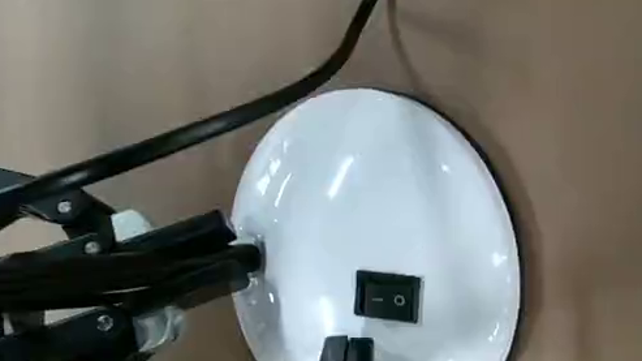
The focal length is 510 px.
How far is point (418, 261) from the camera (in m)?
0.177
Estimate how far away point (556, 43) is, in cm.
15.8
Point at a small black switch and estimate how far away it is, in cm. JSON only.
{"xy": [388, 296], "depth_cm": 18.3}
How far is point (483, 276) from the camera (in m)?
0.164
